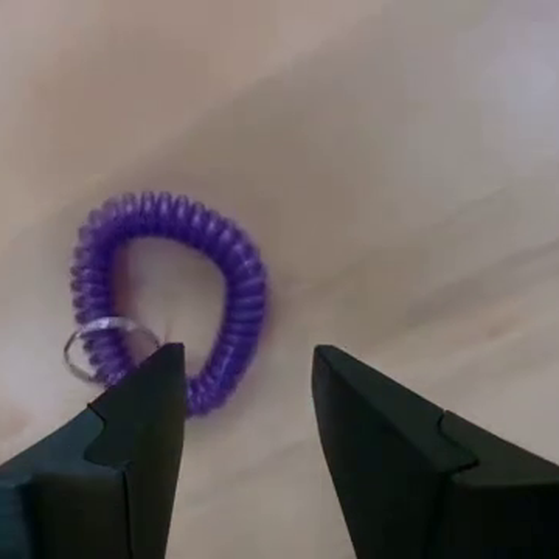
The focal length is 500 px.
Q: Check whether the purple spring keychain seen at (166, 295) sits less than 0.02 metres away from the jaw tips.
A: no
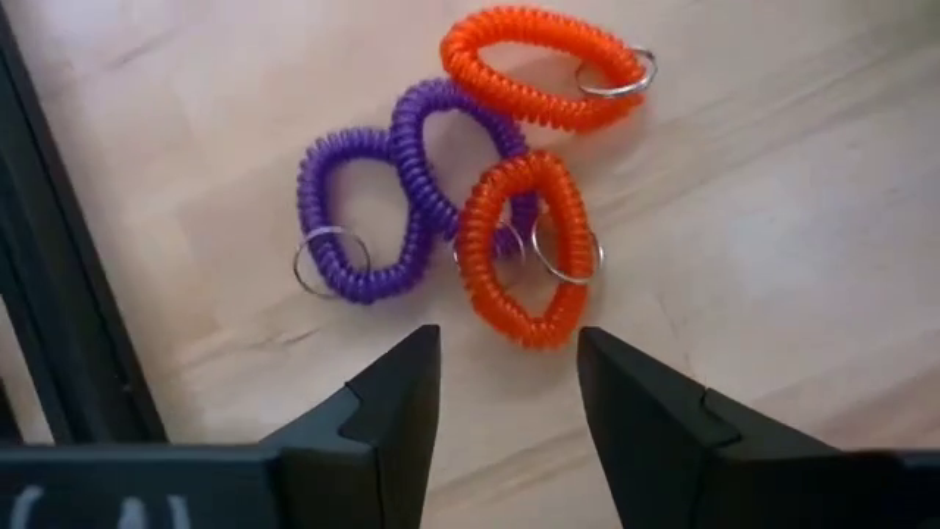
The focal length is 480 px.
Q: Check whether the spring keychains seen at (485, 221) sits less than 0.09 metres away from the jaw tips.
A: yes
